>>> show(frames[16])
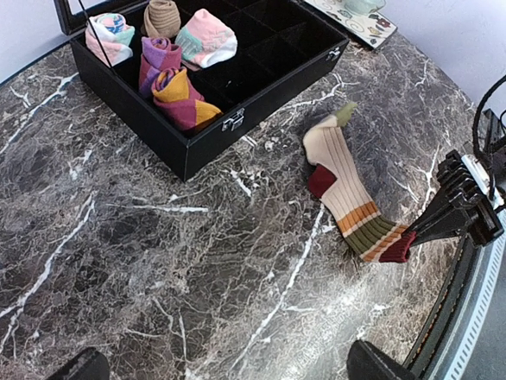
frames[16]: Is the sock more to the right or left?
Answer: Right.
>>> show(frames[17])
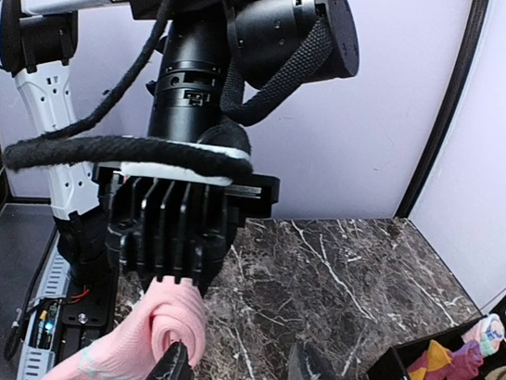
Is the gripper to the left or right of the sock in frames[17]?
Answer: Left.
